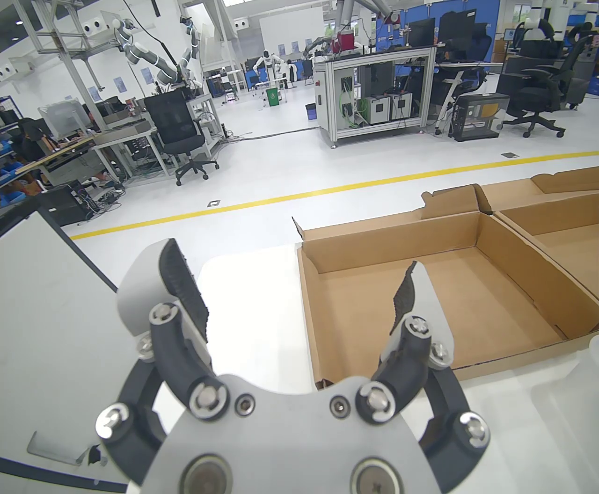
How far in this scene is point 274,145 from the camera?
3462 millimetres

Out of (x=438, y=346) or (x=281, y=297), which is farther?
(x=281, y=297)

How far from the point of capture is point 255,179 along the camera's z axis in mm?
2661

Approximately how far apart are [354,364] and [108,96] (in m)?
6.021

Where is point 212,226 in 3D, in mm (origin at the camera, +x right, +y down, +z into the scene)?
(-722, -220, 2045)

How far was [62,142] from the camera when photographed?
9.705 feet

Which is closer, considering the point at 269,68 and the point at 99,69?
the point at 99,69

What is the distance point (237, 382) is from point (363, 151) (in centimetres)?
305.4

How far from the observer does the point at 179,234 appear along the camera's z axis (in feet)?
6.696

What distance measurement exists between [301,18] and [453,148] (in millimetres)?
5195

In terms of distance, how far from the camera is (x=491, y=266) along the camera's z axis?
350 millimetres

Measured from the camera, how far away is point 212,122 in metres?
3.919

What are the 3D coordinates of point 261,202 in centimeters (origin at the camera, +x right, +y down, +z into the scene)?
(-29.1, -46.6, 220.3)

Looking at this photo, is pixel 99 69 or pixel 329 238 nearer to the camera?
pixel 329 238

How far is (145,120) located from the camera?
3.168 metres

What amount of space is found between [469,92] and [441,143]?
834 mm

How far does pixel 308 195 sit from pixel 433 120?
2331 mm

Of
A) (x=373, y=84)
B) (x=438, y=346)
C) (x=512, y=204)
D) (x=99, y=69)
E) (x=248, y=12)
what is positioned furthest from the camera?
(x=248, y=12)

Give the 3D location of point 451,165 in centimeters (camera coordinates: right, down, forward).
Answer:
(156.9, -82.7, 212.5)

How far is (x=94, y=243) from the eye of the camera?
87.98 inches

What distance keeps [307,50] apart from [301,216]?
142.53 inches

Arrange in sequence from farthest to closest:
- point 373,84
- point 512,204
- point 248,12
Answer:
point 248,12
point 373,84
point 512,204

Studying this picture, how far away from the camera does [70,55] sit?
121.99 inches
